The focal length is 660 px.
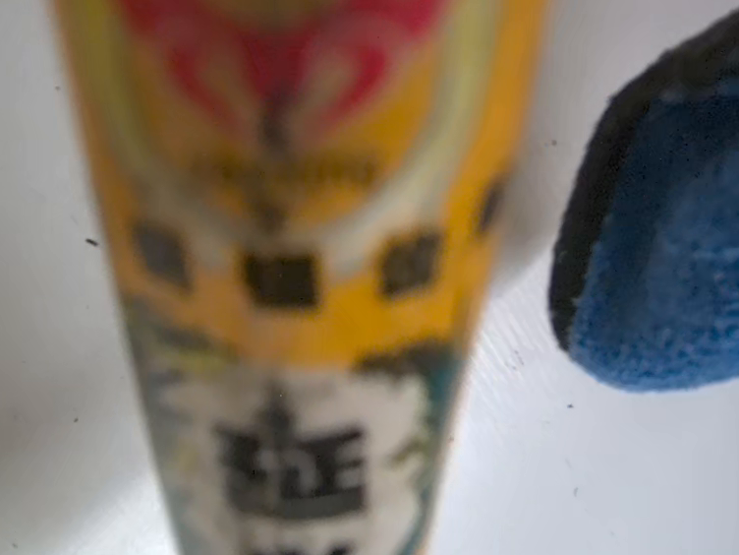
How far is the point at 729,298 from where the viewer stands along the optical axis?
0.408 ft

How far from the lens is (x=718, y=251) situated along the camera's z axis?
0.121m

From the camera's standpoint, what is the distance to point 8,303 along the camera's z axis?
138mm

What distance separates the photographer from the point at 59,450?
5.63 inches

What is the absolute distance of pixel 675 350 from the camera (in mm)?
139

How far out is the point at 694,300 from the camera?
0.425ft

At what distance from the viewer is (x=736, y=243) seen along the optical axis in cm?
11.8

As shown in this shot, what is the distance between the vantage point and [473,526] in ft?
0.636
